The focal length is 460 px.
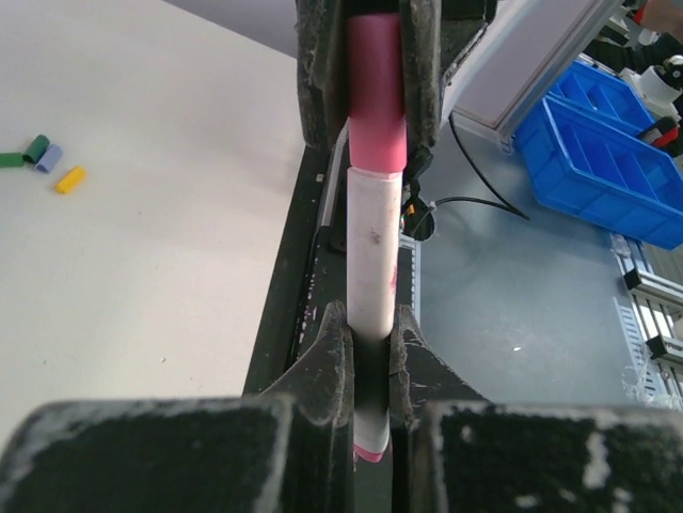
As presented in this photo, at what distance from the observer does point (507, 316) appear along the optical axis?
56.6 centimetres

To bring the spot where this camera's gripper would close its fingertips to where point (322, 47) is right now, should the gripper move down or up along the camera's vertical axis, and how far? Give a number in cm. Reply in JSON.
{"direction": "up", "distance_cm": 5.6}

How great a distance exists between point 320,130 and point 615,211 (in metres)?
0.80

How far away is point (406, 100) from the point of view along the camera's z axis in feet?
0.30

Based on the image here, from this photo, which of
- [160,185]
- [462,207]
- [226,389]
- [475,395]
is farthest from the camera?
[462,207]

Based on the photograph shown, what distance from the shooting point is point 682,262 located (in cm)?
257.5

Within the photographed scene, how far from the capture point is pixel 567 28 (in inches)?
26.71

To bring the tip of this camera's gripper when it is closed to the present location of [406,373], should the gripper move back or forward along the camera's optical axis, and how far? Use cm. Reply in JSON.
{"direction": "back", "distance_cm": 6.1}

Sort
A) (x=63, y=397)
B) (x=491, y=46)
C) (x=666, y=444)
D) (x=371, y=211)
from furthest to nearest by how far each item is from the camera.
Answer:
(x=491, y=46) → (x=63, y=397) → (x=371, y=211) → (x=666, y=444)

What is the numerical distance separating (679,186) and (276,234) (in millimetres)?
805

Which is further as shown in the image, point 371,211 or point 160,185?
point 160,185

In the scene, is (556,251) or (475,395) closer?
(475,395)

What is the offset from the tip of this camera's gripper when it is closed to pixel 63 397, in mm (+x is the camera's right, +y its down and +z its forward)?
(-216, 85, 205)

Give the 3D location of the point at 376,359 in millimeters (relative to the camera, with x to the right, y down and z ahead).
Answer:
(7, 22, 96)

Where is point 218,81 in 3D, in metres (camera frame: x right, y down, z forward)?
(-0.161, -0.230, 0.619)

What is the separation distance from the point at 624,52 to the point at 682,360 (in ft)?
3.98

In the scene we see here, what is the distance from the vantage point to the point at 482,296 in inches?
22.45

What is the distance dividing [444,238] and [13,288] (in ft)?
1.50

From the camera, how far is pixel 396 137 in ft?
0.31

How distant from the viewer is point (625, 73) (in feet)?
3.97

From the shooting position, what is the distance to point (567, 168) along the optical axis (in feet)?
2.21

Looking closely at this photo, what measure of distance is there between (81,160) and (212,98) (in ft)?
0.61

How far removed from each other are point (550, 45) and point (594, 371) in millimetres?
503

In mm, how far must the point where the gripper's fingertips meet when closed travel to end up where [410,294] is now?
384

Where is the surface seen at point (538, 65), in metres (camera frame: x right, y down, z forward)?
(0.325, -0.315, 0.729)

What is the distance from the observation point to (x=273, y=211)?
52.8 centimetres
